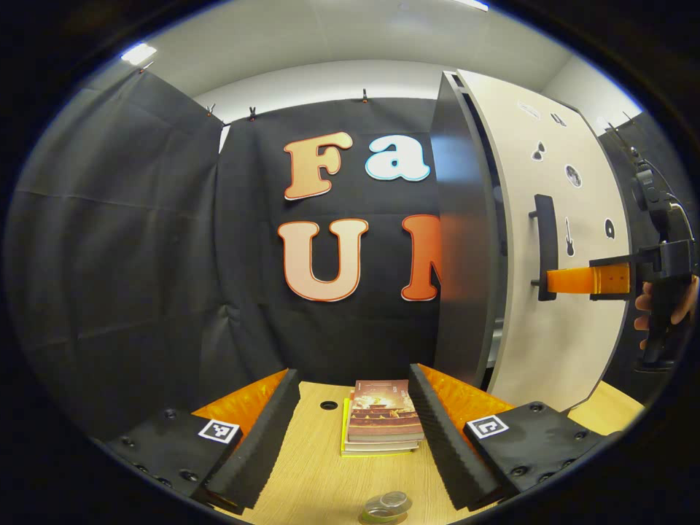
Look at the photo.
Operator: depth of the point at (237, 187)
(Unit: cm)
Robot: 82.3
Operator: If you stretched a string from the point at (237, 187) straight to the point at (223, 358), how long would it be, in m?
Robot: 0.760
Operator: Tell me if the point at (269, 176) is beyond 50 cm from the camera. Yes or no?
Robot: yes
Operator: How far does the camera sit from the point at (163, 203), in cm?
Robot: 55.3
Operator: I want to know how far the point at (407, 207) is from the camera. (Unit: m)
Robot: 0.732
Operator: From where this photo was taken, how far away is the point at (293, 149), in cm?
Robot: 82.0
